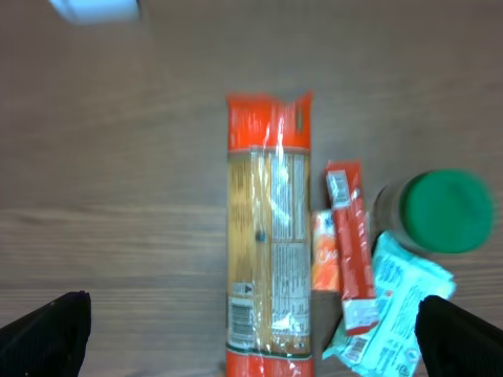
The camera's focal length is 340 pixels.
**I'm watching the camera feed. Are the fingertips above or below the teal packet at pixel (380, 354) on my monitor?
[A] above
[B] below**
[A] above

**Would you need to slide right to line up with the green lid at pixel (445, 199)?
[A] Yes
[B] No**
[A] Yes

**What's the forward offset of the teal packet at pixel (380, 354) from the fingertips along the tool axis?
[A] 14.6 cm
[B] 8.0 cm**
[A] 14.6 cm

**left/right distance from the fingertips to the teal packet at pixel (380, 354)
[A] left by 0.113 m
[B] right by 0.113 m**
[B] right by 0.113 m

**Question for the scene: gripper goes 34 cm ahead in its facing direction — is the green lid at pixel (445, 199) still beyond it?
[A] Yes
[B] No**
[B] No

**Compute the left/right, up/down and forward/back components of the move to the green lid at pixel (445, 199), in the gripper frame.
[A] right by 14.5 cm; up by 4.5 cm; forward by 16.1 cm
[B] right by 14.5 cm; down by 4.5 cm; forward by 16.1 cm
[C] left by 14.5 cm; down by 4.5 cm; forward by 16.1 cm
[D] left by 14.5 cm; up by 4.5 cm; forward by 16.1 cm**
[B] right by 14.5 cm; down by 4.5 cm; forward by 16.1 cm

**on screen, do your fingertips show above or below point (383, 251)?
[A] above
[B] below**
[B] below

